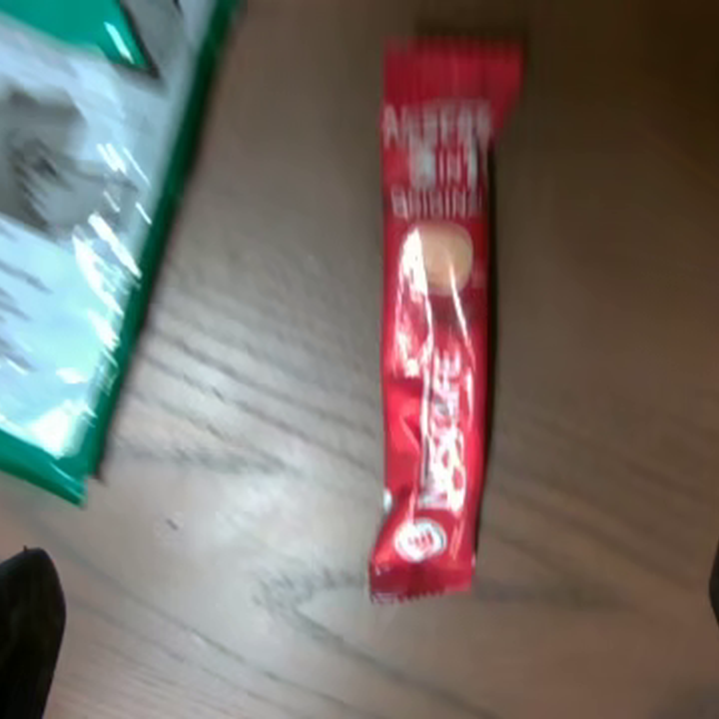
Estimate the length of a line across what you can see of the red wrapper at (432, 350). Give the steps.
Physical size: about 15.3 cm
Edges: (414, 596), (455, 43)
Size in pixels = sqrt((455 - 414)^2 + (596 - 43)^2) = 555 px
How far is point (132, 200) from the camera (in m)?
0.169
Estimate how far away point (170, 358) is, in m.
0.194
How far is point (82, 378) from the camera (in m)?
0.188
